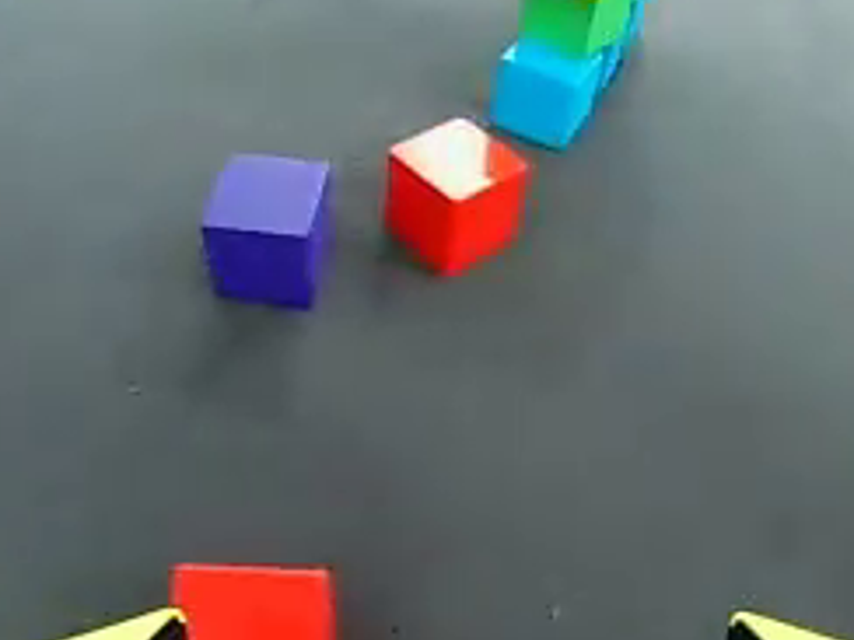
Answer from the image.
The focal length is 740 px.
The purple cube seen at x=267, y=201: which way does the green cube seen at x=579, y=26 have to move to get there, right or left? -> Left
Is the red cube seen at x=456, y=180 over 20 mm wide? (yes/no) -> Yes
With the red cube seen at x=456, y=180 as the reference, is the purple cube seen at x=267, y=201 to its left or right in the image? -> Left
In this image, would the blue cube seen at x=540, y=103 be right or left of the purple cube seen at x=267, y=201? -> Right
